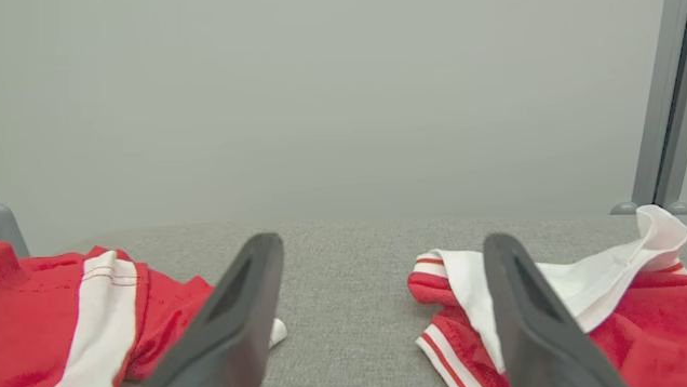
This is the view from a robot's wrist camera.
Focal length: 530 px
The camera depth at the point at <541, 196> is 716 millimetres.
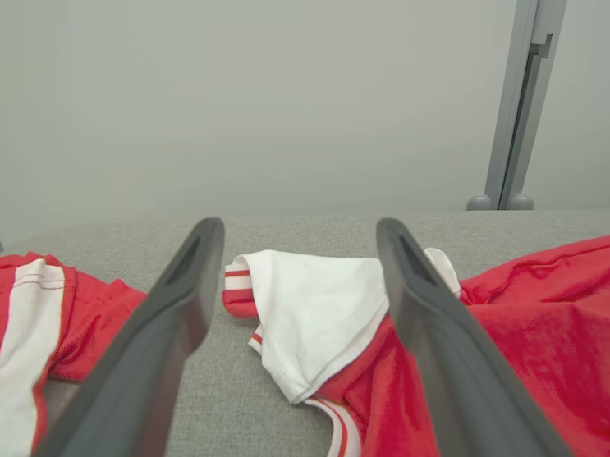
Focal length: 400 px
The camera depth at the point at <282, 340> is 229 millimetres.
